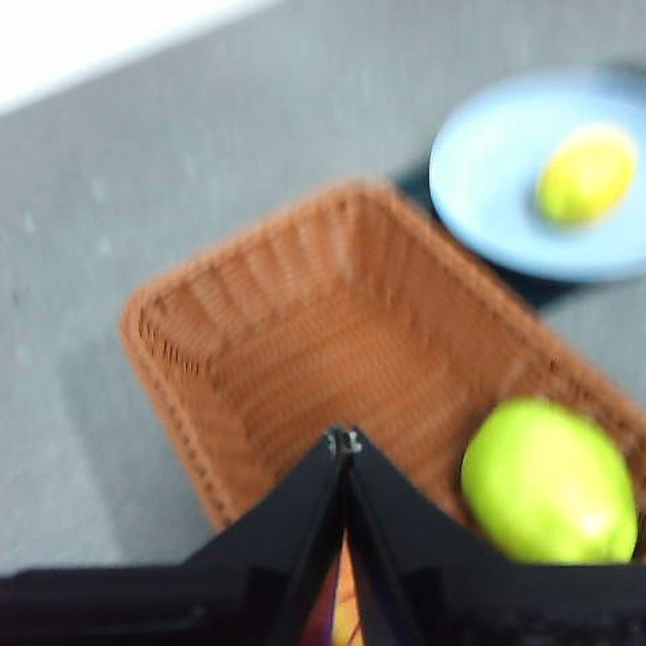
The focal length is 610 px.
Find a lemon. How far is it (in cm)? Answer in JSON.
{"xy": [586, 178], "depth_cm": 41.3}
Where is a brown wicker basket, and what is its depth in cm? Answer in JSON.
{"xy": [343, 312], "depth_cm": 41.9}
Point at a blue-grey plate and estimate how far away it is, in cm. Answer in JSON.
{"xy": [493, 147], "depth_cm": 51.2}
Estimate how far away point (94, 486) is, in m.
0.373
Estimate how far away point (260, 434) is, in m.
0.369
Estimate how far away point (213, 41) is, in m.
0.676
